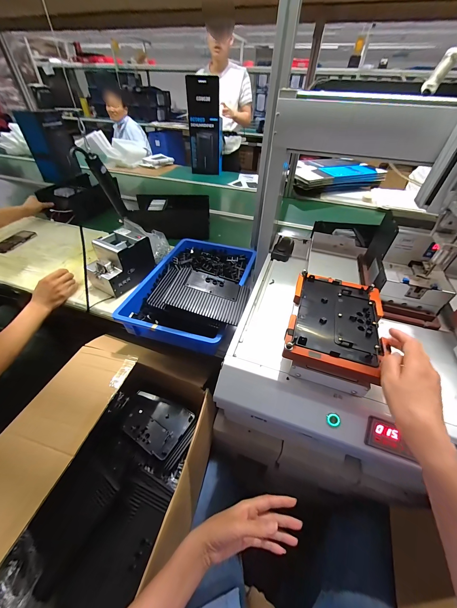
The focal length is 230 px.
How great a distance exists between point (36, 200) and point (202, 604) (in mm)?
1659

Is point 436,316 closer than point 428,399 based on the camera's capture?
No

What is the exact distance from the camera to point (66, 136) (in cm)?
169.9

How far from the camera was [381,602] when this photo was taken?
0.428 metres

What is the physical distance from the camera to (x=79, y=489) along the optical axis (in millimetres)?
519

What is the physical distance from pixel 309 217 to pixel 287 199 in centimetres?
21.0

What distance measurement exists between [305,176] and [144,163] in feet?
4.588

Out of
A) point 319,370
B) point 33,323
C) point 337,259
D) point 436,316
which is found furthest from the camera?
point 33,323

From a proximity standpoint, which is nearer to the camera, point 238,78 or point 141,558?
point 141,558

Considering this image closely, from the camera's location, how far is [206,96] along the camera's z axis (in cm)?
149.4

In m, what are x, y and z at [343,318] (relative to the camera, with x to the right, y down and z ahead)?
(0.208, 0.027, 0.413)

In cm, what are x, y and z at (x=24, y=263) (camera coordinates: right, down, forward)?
(-89.1, -18.0, 100.2)

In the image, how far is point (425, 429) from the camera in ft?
0.831

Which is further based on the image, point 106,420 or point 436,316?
point 106,420

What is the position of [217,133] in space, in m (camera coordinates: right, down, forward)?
(-0.080, -1.232, 1.647)

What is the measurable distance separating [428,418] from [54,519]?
0.715m

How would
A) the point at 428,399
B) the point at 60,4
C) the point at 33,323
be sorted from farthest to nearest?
1. the point at 60,4
2. the point at 33,323
3. the point at 428,399

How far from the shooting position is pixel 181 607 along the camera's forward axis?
33.0 cm

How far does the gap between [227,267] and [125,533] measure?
69.8 cm

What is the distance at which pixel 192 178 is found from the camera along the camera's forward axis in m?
1.864

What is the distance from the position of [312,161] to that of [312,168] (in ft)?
0.722

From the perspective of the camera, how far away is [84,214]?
1163 mm

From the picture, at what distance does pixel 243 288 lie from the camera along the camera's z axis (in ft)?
1.946
